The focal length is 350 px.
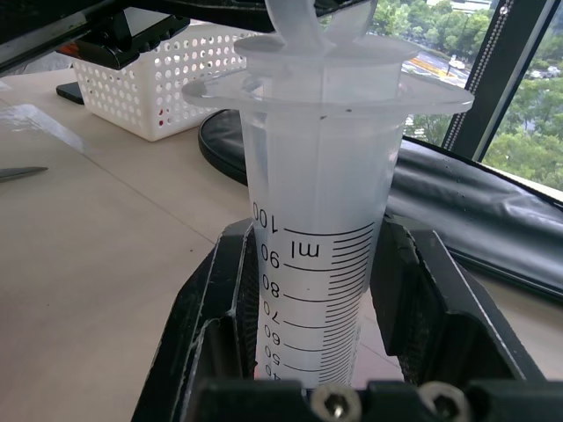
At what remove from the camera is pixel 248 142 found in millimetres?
72

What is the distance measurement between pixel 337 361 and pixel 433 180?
12.02 inches

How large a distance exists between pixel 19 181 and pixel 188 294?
36.6 cm

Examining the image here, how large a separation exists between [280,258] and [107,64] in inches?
2.92

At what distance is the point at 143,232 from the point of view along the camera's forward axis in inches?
11.59

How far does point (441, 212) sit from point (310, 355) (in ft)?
0.87

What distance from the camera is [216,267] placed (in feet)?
0.22

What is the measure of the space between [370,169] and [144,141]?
1.331ft

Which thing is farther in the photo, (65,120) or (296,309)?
(65,120)

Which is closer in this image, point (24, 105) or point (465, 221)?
point (465, 221)

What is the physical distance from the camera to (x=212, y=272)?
0.220 feet

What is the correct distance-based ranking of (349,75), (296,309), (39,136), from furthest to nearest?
(39,136), (296,309), (349,75)

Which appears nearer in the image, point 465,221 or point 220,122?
point 465,221

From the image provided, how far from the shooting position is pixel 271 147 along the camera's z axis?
0.07 meters

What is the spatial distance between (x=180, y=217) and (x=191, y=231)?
2.2 cm

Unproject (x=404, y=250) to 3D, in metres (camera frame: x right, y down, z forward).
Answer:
(0.026, 0.008, 0.070)

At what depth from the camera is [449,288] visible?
6.1 cm

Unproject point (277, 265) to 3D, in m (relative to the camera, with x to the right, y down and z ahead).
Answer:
(0.000, 0.013, 0.081)

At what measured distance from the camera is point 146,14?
0.316 ft

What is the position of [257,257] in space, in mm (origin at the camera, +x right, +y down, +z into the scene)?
(-5, 11, 84)

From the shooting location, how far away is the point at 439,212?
31.4 centimetres

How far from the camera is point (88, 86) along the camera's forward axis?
1.435 feet

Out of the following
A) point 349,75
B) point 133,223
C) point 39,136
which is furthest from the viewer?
point 39,136
